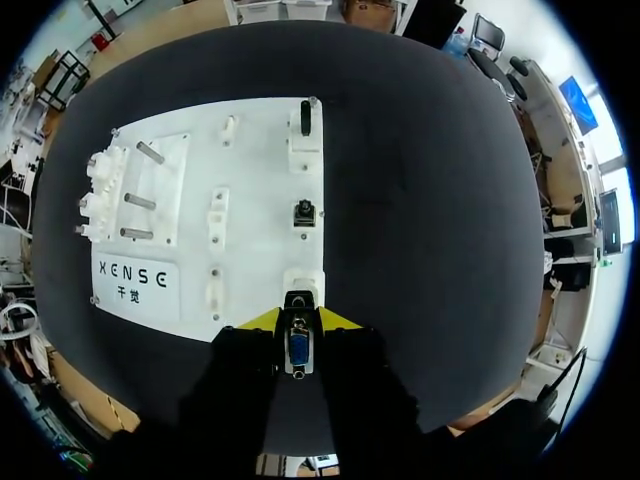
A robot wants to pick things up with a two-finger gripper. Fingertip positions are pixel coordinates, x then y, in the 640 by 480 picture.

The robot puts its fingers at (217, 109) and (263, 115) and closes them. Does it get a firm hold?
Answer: No

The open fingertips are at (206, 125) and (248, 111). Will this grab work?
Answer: No

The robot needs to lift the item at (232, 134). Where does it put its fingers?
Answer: [[216, 127], [244, 138]]

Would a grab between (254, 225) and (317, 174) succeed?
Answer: No

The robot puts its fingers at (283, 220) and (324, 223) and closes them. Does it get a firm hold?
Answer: Yes

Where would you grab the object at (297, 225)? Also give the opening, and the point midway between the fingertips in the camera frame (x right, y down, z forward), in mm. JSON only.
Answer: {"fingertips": [[280, 218], [326, 217]], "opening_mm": 39, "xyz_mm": [-4, -13, 177]}

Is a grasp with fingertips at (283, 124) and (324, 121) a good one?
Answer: Yes

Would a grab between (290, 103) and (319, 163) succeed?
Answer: Yes

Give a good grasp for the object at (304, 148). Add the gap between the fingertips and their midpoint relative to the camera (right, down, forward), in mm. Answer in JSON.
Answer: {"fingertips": [[287, 132], [323, 131]], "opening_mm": 31, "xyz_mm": [-2, -86, 165]}

